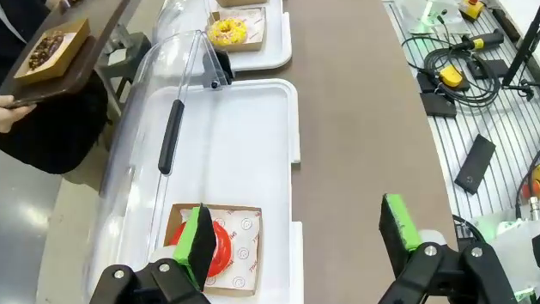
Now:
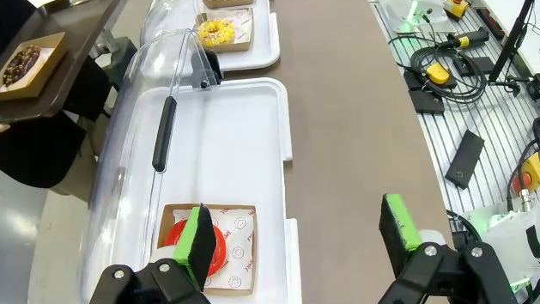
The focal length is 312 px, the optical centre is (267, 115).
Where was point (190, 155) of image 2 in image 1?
[199, 154]
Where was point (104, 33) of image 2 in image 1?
[118, 28]
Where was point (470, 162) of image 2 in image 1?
[480, 167]
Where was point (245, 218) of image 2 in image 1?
[251, 219]
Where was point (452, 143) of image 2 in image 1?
[463, 147]
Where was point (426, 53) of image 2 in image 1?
[440, 55]
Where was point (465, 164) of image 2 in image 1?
[475, 169]
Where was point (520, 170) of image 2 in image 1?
[530, 177]
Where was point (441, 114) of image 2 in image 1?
[453, 118]
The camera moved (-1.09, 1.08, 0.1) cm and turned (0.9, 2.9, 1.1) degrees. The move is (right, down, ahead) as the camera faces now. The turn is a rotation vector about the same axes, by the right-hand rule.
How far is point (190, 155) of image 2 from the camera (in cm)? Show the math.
Match in image 1: (199, 154)
Lens distortion: small
With the camera's turn undone = (199, 154) rotated by (-0.9, -2.9, -1.1) degrees = (183, 161)
Disparity in x = 183 − 190 = -7 px, too small to triangulate
Depth ≈ 53.3 cm
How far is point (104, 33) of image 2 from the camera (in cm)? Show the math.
Match in image 1: (118, 28)
Lens distortion: too large to triangulate
Depth ≈ 141.4 cm
